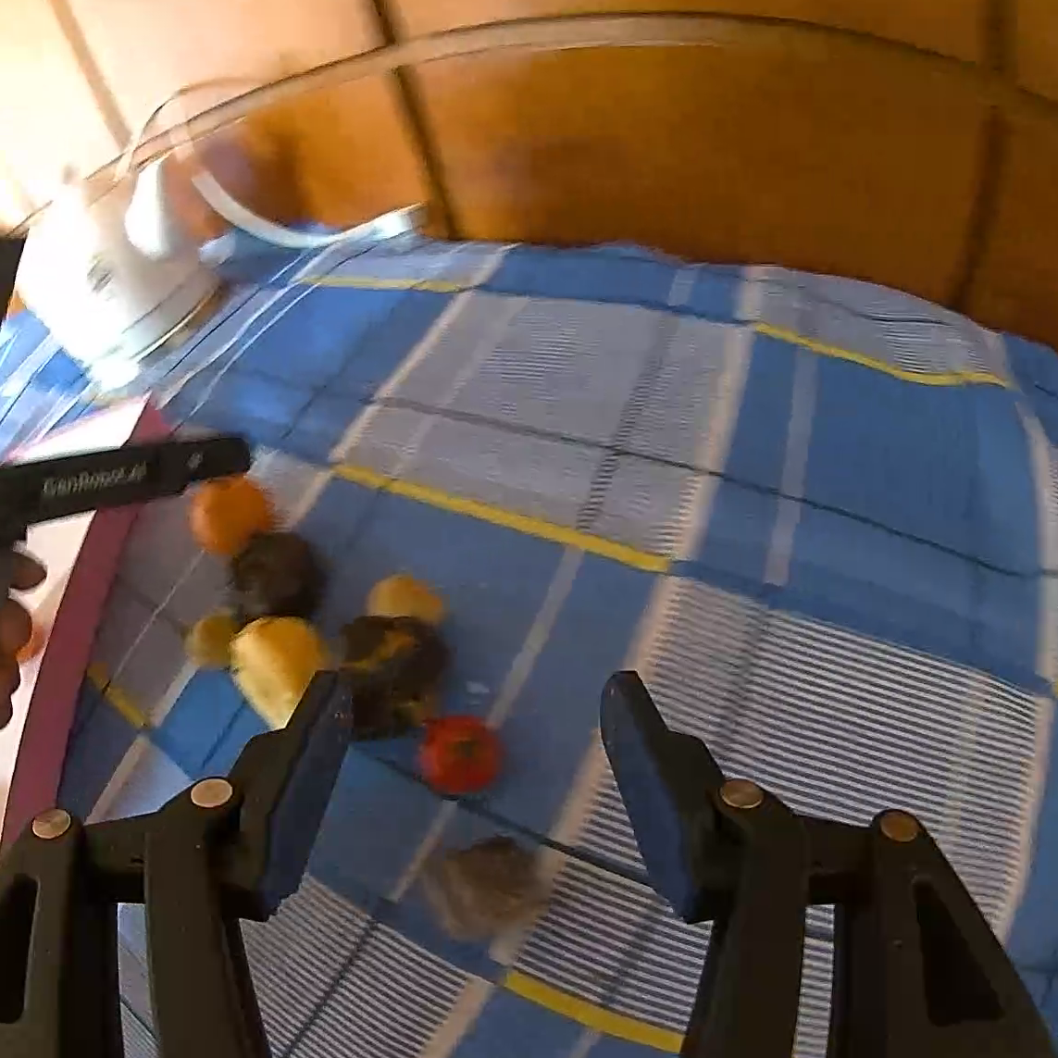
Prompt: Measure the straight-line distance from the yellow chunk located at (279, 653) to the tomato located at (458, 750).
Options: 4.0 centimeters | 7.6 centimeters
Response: 7.6 centimeters

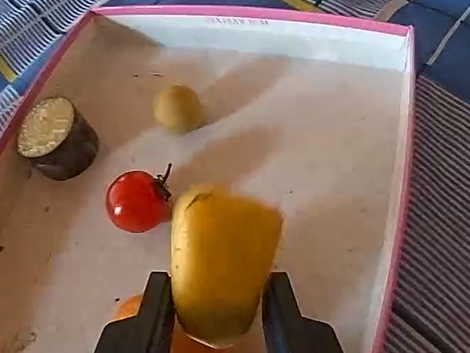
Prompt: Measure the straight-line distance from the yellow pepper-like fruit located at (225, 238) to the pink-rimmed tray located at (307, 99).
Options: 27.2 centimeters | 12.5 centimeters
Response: 12.5 centimeters

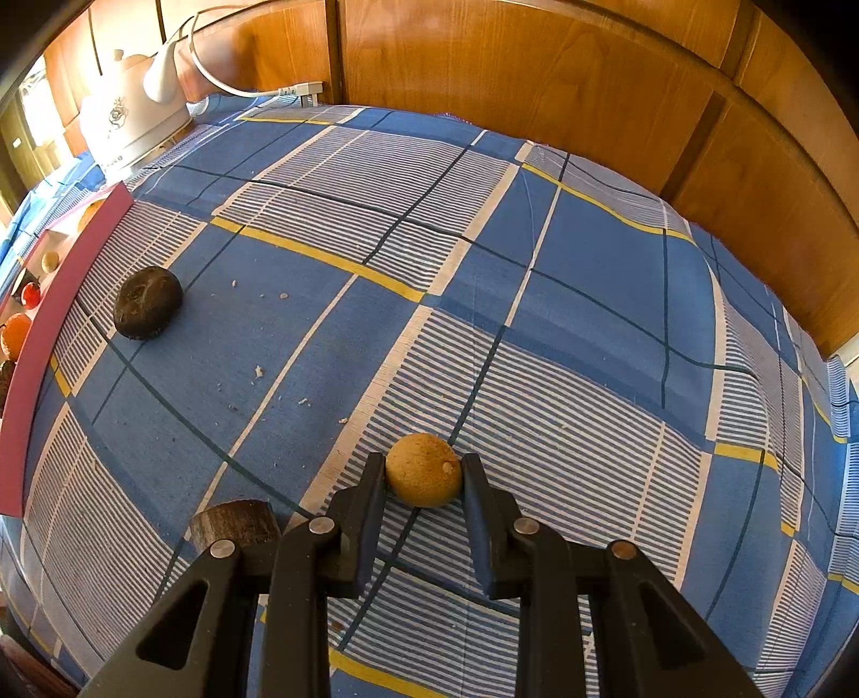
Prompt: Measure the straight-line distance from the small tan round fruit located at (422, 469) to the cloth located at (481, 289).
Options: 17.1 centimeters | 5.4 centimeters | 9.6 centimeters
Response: 9.6 centimeters

